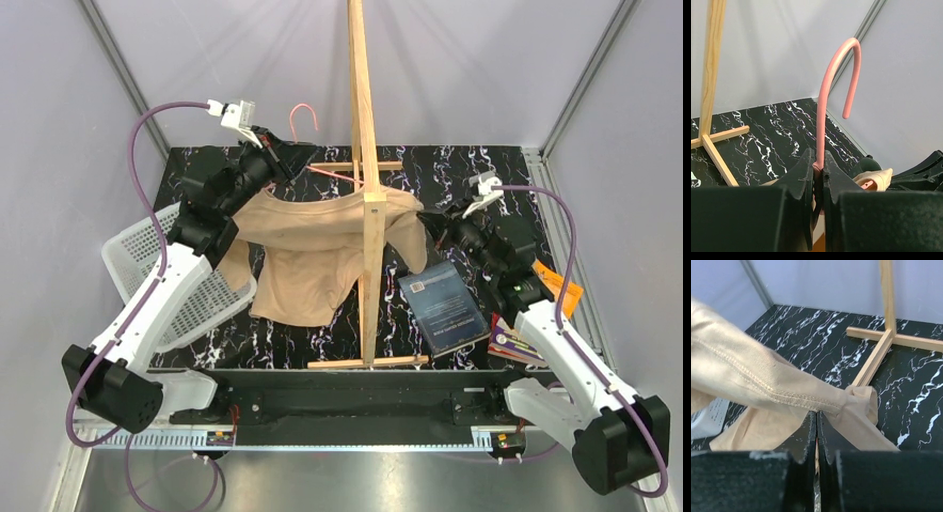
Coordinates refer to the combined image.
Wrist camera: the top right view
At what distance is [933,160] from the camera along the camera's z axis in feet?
1.146

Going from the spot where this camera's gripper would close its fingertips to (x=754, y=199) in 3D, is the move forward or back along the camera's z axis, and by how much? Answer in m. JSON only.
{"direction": "back", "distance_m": 0.110}

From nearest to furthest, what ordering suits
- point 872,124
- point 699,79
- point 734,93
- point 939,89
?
point 699,79 < point 734,93 < point 939,89 < point 872,124

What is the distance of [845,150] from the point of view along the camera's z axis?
80.8 cm

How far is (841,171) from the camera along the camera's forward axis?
99 millimetres

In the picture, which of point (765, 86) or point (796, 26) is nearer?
point (796, 26)

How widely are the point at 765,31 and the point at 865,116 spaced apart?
0.541 metres

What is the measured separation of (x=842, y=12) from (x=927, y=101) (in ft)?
1.405

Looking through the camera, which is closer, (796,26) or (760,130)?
(796,26)

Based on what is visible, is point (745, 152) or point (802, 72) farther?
point (802, 72)

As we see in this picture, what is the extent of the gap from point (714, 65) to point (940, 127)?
28.40 inches

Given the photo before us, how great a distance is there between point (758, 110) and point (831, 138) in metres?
0.300

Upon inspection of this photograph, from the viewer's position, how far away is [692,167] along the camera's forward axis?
51.0 cm

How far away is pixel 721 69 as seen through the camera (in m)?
0.548

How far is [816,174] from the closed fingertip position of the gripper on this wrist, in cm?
3.6

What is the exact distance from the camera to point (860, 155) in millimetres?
828

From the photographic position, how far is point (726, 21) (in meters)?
0.464

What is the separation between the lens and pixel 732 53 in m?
0.535

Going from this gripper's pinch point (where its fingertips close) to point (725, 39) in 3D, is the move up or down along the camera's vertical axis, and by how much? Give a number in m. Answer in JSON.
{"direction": "up", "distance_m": 0.228}

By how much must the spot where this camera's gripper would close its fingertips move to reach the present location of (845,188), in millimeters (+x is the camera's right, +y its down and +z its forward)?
(9, 3, -70)

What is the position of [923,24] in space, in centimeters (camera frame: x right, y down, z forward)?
(36.0, -34.1, 67.7)

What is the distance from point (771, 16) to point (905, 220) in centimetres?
59.3

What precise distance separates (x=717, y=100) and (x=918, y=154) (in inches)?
29.04

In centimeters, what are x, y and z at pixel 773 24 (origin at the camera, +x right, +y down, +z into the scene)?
(-11.7, -27.1, 54.8)

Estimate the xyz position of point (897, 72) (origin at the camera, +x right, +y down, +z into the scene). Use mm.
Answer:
(305, -203, 770)

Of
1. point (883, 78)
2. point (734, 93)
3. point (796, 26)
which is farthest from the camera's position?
point (883, 78)

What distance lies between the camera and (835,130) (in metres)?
0.873
